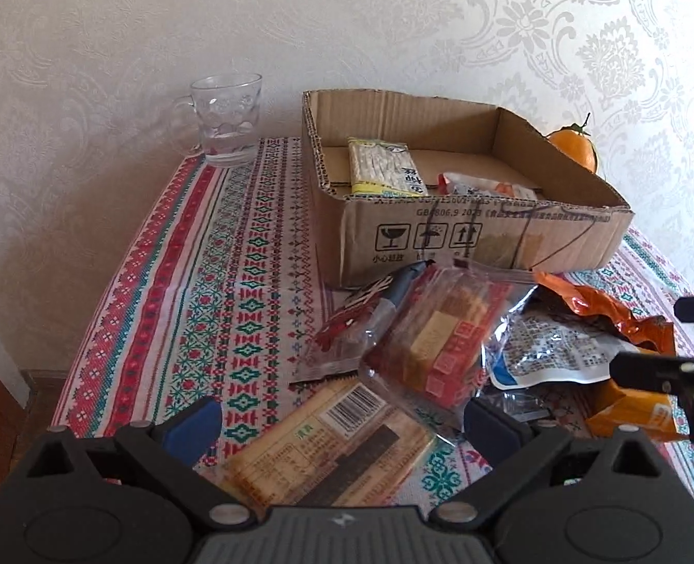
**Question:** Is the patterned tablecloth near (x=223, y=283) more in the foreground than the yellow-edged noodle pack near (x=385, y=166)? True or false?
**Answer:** True

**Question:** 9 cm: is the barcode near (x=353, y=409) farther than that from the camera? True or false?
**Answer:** True

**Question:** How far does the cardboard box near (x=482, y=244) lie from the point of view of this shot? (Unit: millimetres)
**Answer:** 244

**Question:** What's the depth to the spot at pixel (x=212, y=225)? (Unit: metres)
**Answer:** 0.311

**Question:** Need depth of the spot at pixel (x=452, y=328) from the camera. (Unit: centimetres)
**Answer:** 18.3

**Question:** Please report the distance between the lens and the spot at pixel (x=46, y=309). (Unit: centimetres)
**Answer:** 57.2

